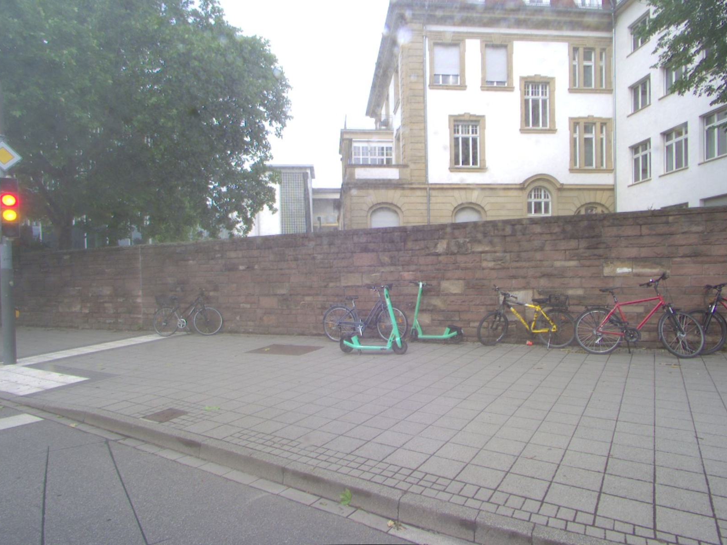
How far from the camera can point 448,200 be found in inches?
955

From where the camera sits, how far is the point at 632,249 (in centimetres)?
747

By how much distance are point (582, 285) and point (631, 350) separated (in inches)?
51.1

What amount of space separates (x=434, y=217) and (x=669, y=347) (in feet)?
59.7

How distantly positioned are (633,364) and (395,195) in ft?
61.0

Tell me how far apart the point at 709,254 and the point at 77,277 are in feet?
51.1

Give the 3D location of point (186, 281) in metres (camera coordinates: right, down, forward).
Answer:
(-4.58, 0.23, 11.63)

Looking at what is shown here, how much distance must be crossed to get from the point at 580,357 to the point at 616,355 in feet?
1.99

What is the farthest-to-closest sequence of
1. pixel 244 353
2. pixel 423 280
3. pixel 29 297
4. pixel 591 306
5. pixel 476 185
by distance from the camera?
pixel 476 185
pixel 29 297
pixel 423 280
pixel 244 353
pixel 591 306

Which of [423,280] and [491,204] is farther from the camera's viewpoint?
[491,204]

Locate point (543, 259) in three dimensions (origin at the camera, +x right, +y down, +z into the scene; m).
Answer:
(3.26, -0.23, 8.01)

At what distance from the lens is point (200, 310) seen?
10915 mm

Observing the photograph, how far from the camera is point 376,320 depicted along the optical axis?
8.93 metres

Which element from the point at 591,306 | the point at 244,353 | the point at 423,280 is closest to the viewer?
the point at 591,306

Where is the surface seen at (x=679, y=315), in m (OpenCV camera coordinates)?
(4.88, 0.64, 6.77)

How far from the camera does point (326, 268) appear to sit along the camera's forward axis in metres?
9.89

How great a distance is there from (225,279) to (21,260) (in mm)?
8598

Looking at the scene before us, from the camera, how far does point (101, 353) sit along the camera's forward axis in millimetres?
9162

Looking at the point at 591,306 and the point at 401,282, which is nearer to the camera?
the point at 591,306

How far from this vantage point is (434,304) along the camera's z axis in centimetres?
881

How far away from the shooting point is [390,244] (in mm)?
9258

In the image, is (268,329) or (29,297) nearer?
(268,329)

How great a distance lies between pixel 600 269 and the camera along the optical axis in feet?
25.1
